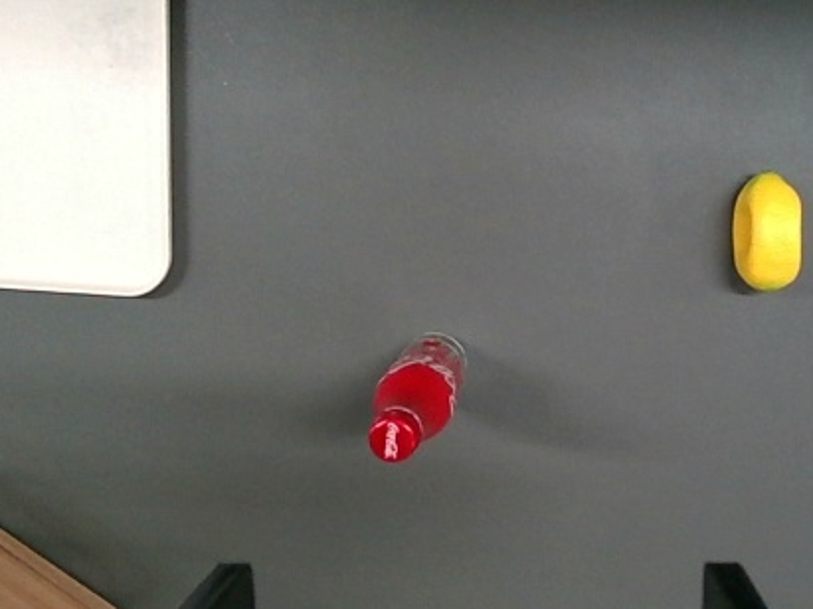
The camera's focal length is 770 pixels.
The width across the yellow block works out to 48 mm.
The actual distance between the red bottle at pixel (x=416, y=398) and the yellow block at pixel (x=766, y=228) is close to 276 mm.
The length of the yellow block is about 86 mm.
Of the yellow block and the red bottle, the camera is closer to the red bottle.
